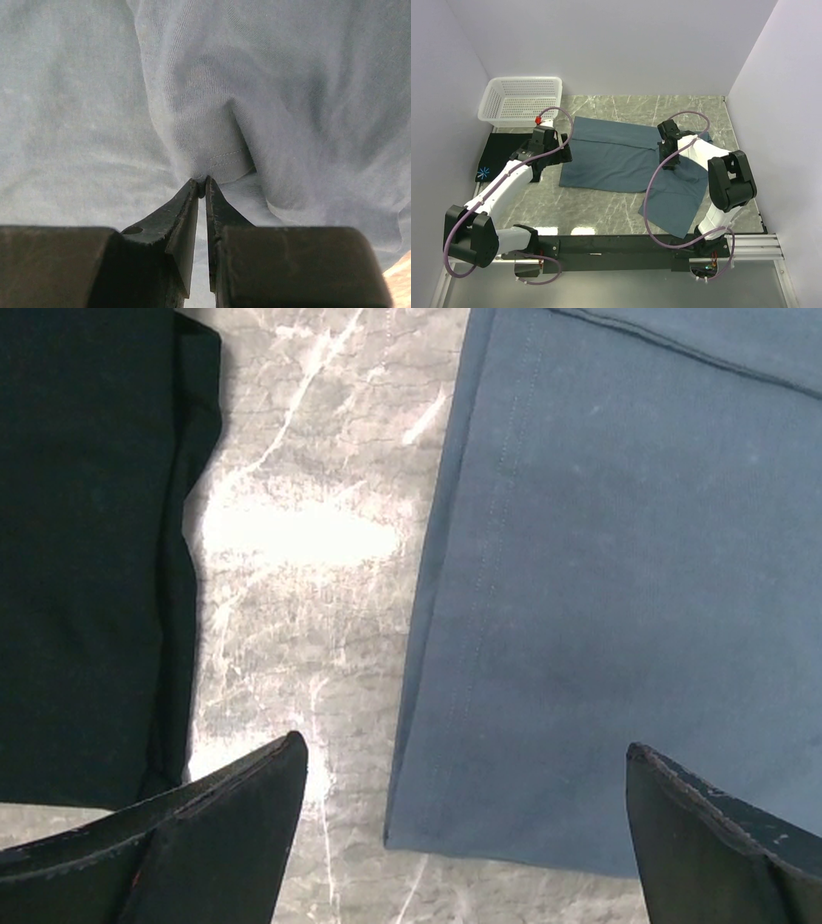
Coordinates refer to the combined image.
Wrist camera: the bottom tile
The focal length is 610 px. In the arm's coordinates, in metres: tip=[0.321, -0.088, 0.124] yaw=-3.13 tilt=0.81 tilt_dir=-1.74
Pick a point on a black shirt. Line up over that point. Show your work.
Black shirt: pixel (82, 557)
Spot straight below the gripper: (428, 700)
Error right in the picture ≈ -0.123 m
Error up in the picture ≈ 0.054 m
Picture right, in the arm's axes = (cos(yaw), sin(yaw)) = (cos(-3.13), sin(-3.13)) = (-1.000, -0.012)
Picture up, in the arm's axes = (-sin(yaw), cos(yaw)) = (0.012, -1.000)
Move = error right × picture right + error up × picture up = -0.123 × (-1.000, -0.012) + 0.054 × (0.012, -1.000) = (0.124, -0.053) m
New position = tip + move = (0.321, -0.088) + (0.124, -0.053) = (0.445, -0.141) m
Distance to move = √(0.124² + (-0.053)²) = 0.135 m
Lined up before moving (within 0.02 m)? 0.135 ≥ 0.02, so no
